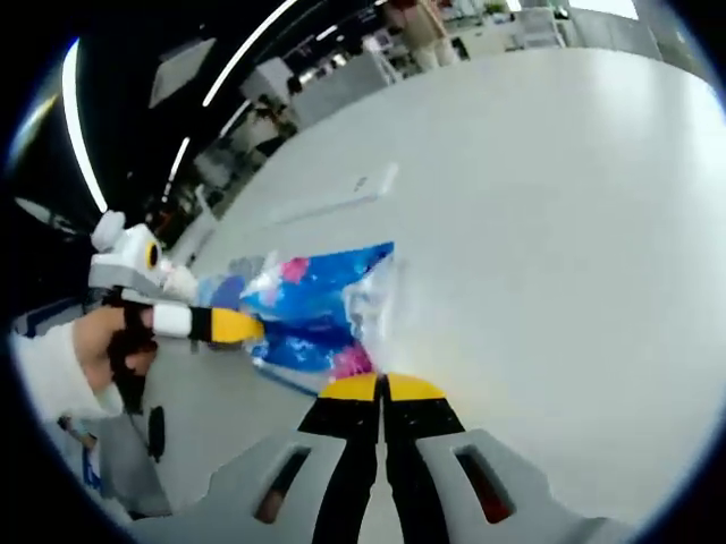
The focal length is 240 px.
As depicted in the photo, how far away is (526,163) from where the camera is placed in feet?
0.51

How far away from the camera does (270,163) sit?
0.79 m

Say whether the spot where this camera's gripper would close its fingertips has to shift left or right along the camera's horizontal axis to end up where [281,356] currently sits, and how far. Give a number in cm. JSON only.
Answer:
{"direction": "left", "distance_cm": 8.2}

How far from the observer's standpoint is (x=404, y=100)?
1.386ft

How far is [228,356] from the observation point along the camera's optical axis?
0.22m

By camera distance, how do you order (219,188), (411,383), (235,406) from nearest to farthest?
(411,383) → (235,406) → (219,188)

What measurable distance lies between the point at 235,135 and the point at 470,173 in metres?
5.09

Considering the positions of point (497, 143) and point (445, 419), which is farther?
point (497, 143)

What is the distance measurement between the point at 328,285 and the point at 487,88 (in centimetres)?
38.0

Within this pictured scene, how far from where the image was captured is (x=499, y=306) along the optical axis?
114 mm

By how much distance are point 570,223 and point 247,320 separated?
241 mm

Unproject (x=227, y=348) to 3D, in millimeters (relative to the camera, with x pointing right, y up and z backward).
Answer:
(-172, -97, -227)

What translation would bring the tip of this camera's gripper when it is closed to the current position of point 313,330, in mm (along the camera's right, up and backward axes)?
(-54, 11, -27)

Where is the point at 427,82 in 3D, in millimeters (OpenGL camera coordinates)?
(122, 442, -450)

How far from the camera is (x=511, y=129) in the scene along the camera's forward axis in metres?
0.19

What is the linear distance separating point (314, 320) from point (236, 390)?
5.06 inches

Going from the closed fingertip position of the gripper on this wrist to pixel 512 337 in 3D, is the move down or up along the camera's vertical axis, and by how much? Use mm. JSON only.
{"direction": "up", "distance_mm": 20}

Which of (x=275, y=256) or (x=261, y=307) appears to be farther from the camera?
(x=275, y=256)

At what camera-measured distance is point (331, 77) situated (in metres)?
0.73

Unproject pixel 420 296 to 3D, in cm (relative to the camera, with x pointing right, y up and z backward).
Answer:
(2.6, -1.9, -14.4)

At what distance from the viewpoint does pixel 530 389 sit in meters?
0.08

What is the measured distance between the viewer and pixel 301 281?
181mm

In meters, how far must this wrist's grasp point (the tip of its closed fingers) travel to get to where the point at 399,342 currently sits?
0.01

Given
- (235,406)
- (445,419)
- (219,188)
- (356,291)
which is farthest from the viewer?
(219,188)

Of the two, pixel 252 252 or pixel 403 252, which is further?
pixel 252 252

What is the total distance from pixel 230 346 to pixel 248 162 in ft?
16.25

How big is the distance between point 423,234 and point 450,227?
0.02 m
